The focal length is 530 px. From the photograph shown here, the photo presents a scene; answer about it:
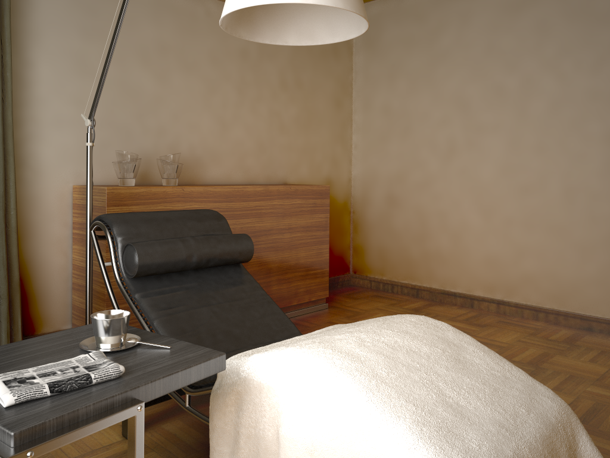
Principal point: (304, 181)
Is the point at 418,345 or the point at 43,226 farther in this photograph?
the point at 43,226

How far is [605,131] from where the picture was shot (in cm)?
328

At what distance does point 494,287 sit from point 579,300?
0.56 metres

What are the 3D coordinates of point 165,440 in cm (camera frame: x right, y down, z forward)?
(-50, 94, 191)

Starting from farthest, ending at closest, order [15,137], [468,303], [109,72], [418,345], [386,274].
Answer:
1. [386,274]
2. [468,303]
3. [109,72]
4. [15,137]
5. [418,345]

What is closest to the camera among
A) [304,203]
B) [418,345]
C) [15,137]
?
[418,345]

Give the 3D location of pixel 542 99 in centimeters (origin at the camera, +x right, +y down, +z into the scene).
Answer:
(160, -55, 354)

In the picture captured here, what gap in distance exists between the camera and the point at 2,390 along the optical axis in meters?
1.03

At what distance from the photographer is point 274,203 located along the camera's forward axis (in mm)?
3434

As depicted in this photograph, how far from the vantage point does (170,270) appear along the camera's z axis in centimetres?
204

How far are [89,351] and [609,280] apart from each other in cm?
312

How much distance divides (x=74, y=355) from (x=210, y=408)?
17.2 inches

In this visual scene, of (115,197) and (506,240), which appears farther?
(506,240)

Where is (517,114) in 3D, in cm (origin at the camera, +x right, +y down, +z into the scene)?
(148, -46, 366)

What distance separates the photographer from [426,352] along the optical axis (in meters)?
1.44

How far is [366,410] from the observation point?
117 centimetres

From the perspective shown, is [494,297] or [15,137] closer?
[15,137]

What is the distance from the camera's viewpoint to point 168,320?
73.9 inches

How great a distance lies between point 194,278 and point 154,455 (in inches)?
25.5

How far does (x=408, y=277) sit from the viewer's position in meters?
4.28

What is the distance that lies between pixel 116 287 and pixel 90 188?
64 cm

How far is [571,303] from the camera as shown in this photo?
3.41 metres

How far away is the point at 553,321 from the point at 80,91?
10.8ft
